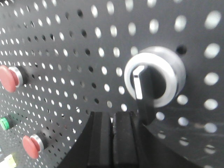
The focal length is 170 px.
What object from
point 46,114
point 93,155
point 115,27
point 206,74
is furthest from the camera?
point 46,114

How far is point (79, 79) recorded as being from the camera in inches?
7.20

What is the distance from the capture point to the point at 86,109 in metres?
0.192

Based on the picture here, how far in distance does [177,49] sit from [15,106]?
30.7cm

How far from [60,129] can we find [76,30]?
144 mm

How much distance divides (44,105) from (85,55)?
12.3 cm

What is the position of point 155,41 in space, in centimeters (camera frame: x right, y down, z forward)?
(3.0, -2.6, 12.1)

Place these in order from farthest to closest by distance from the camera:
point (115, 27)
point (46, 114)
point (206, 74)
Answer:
point (46, 114), point (115, 27), point (206, 74)

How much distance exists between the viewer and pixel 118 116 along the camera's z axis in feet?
0.350

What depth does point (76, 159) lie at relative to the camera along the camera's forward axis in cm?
6.9

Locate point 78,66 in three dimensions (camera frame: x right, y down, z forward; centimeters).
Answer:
(-3.4, -1.2, 17.8)

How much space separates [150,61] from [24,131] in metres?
0.311

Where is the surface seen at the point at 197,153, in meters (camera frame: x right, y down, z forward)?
(0.064, 0.055, 0.129)

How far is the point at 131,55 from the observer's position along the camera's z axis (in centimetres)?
13.5

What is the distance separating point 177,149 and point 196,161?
1.5 cm

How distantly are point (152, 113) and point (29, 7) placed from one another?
0.177 meters

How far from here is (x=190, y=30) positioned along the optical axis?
0.106 meters

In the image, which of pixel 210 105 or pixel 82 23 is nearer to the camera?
pixel 210 105

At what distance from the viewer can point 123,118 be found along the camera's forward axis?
0.105 metres

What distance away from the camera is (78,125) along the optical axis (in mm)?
209

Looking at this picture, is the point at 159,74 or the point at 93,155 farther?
the point at 159,74

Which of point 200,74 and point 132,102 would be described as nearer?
point 200,74

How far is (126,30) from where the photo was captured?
0.430 ft
